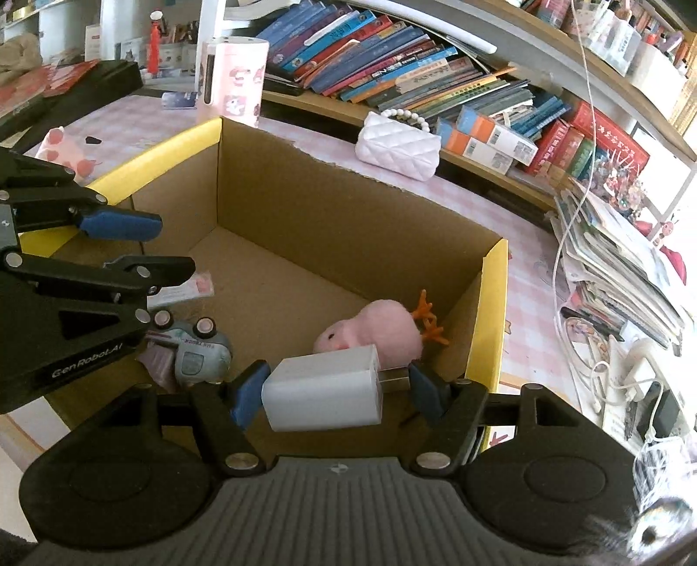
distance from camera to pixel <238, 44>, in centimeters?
About 27.3 centimeters.
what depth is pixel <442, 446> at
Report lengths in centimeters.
Around 6.0 centimeters.
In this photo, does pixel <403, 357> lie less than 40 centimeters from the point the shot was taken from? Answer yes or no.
yes
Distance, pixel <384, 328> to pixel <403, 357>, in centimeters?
About 2.2 centimeters, straight-line.
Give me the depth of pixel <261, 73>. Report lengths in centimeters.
That's 32.2 centimeters.
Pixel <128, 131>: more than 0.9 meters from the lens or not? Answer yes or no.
no
